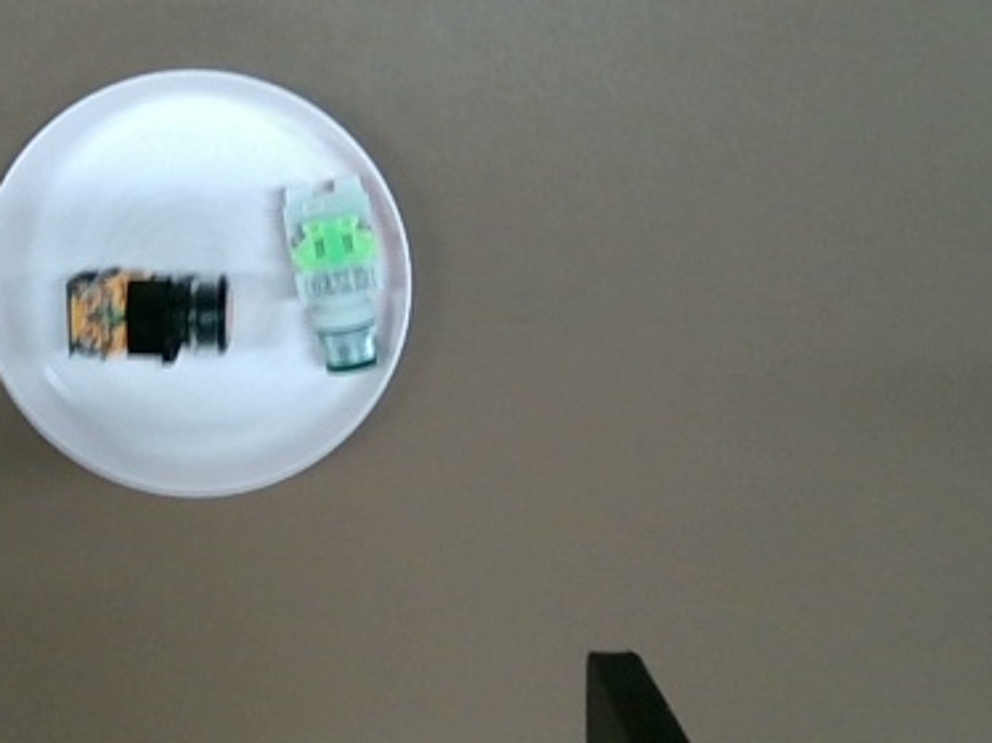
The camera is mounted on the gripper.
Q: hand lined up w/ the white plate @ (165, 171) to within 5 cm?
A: no
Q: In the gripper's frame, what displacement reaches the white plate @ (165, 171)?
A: 6.6 cm to the left, 8.3 cm up and 28.9 cm forward
